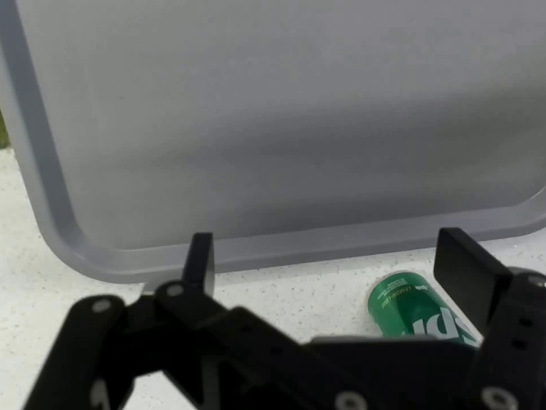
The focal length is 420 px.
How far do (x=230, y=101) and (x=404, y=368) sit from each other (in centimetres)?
22.2

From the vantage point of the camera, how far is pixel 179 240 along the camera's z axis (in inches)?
12.38

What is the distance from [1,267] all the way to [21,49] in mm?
163

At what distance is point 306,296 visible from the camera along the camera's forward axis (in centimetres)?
36.1

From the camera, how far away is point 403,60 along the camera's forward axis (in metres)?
0.285

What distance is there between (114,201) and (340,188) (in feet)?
0.548

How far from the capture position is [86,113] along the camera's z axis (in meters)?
0.263

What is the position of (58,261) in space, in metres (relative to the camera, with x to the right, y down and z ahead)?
(-0.163, 0.043, 0.307)

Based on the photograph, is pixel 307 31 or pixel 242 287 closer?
pixel 307 31

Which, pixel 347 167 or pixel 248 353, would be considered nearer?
pixel 248 353

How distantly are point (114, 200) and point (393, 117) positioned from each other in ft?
0.683

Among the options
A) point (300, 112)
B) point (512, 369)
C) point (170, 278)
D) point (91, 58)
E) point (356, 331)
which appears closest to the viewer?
point (512, 369)

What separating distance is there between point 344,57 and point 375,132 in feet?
0.191

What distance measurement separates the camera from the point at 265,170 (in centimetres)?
30.2

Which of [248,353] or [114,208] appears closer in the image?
[248,353]

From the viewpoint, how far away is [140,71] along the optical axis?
25.8 cm

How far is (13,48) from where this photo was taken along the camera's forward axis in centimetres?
23.4

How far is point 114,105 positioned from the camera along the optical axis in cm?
26.4

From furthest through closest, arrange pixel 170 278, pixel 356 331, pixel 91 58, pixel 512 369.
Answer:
pixel 356 331
pixel 170 278
pixel 91 58
pixel 512 369

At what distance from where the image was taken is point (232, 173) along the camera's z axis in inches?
11.75

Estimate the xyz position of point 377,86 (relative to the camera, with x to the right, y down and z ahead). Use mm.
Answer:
(72, -82, 290)

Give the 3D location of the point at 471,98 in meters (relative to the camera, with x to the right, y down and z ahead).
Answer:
(0.141, -0.076, 0.305)

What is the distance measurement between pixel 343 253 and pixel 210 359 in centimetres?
24.4
